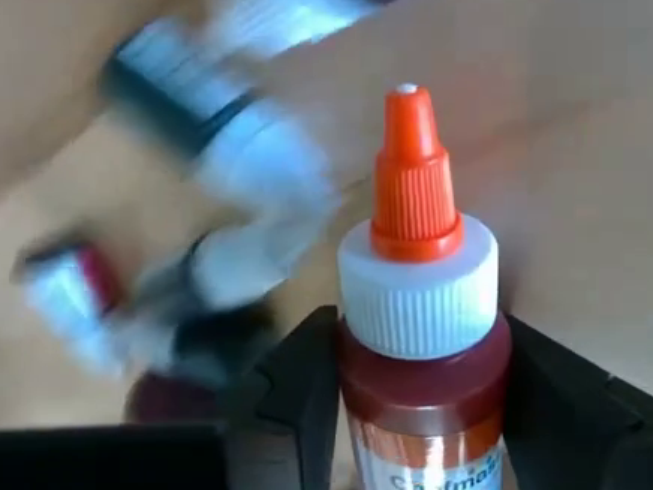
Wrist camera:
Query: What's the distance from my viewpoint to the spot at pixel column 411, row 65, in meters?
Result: The camera is 0.081 m from the spot at pixel column 411, row 65.
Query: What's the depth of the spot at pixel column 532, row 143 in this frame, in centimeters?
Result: Depth: 7.8 cm.
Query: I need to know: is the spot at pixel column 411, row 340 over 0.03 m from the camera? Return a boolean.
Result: true
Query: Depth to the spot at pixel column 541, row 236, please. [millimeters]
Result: Close to 86 mm.
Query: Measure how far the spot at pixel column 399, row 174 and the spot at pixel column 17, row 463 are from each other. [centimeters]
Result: It's about 5.4 cm.
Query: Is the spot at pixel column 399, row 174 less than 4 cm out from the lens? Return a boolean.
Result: false
